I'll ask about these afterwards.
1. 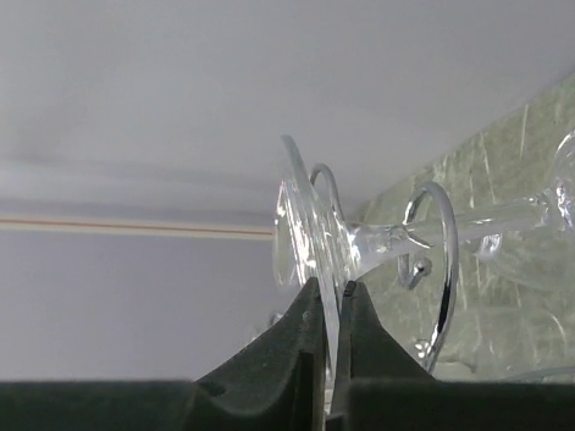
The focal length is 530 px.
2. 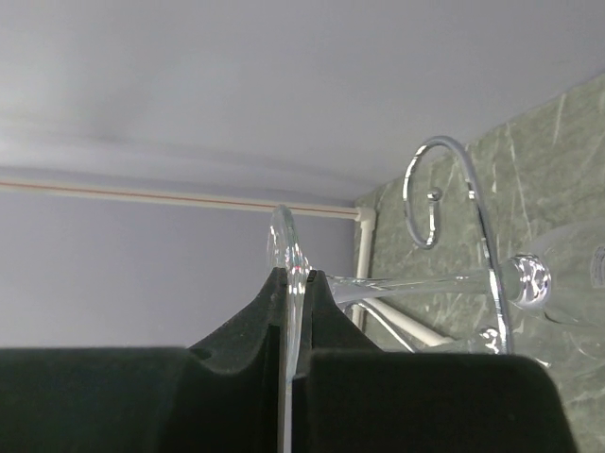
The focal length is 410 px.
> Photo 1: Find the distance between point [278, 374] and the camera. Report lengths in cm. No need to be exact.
I'd say 8cm.
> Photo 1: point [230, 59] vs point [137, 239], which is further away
Point [137, 239] is the more distant one.
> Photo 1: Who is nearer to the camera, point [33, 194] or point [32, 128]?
Point [32, 128].
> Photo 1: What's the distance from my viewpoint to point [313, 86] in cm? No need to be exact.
61cm from the camera.
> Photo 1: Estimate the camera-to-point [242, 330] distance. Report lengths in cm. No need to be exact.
Estimated at 111cm.
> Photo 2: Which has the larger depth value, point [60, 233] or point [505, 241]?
Point [60, 233] is the farther one.
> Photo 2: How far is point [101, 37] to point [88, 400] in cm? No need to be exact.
About 51cm.
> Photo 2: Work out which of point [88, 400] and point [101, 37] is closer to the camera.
That would be point [88, 400].
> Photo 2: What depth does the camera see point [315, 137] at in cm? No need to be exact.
Point [315, 137] sits about 70cm away.
